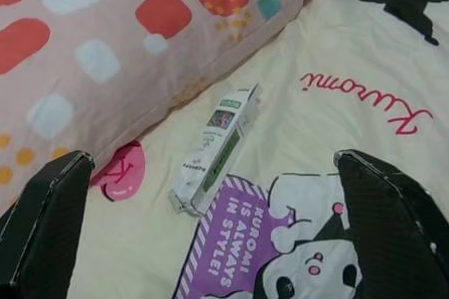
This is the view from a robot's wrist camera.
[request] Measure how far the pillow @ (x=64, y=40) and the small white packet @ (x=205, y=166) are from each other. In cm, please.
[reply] 18.2 cm
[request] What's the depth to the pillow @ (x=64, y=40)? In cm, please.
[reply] 39.4 cm
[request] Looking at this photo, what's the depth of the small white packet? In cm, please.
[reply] 39.6 cm
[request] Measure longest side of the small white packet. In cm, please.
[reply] 15.1 cm
